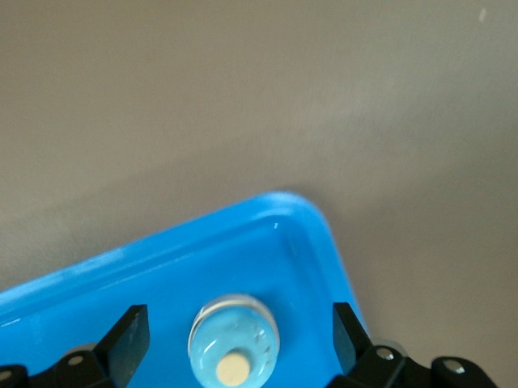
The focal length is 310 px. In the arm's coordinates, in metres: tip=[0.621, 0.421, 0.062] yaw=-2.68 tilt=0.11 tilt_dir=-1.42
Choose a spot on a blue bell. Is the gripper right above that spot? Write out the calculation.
Blue bell: at (235, 333)
Going straight down, the gripper lands at: (242, 275)
Gap right in the picture ≈ -0.004 m
Gap up in the picture ≈ -0.028 m
Picture right, in the arm's axes = (cos(yaw), sin(yaw)) = (cos(-2.68), sin(-2.68)) = (-0.895, -0.445)
Picture up, in the arm's axes = (-sin(yaw), cos(yaw)) = (0.445, -0.895)
Move = gap right × picture right + gap up × picture up = -0.004 × (-0.895, -0.445) + (-0.028) × (0.445, -0.895) = (-0.009, 0.027) m
Goal = tip + move = (0.621, 0.421) + (-0.009, 0.027) = (0.612, 0.448) m
Distance to move = √((-0.009)² + 0.027²) = 0.028 m
Lined up (within 0.02 m)? 0.028 ≥ 0.02, so no
